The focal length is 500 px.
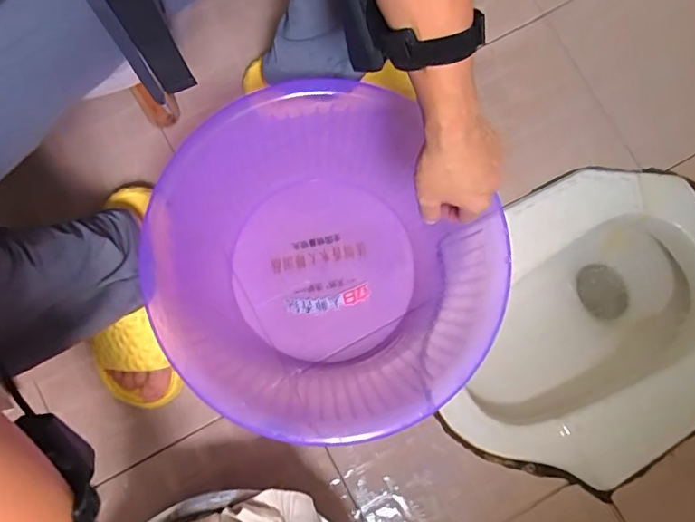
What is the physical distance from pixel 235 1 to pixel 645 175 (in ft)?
2.17

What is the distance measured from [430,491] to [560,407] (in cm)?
25.4

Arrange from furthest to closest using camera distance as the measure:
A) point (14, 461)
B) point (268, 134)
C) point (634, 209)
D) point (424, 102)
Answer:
1. point (634, 209)
2. point (268, 134)
3. point (424, 102)
4. point (14, 461)

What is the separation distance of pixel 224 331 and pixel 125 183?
0.26 m

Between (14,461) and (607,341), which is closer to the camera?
(14,461)

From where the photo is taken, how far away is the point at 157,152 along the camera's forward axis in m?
0.72

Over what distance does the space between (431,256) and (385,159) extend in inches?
6.11

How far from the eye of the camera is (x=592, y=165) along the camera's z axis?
2.511ft

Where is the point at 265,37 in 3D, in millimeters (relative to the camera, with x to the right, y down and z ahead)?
(-123, -334, 751)

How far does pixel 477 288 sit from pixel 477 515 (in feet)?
1.04

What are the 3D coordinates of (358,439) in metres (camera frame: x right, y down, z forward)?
(0.012, 0.195, 0.554)

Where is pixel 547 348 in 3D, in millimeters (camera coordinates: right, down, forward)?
(336, 146, 857)

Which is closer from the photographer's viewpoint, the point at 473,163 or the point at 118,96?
the point at 473,163

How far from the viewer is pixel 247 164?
0.67 m

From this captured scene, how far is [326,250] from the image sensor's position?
71.8 centimetres

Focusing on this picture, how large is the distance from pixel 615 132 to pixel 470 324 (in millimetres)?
406

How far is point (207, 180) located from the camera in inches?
24.96

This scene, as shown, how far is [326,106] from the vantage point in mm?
627

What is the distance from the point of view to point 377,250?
29.07 inches

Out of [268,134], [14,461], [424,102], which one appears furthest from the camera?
[268,134]

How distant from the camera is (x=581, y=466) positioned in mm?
680

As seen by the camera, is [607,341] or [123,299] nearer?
[123,299]

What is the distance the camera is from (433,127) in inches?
16.94
